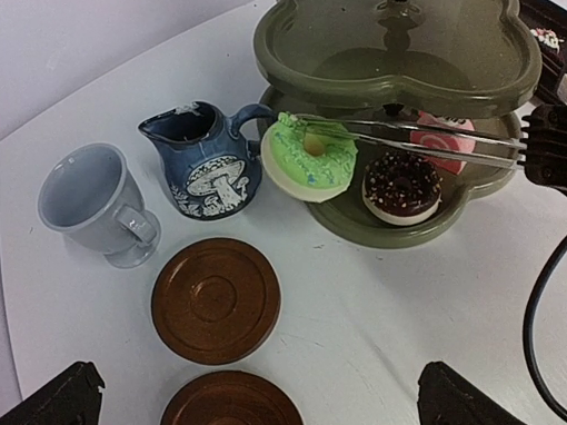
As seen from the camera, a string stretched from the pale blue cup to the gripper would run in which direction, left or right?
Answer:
right
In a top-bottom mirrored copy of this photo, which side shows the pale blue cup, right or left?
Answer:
left
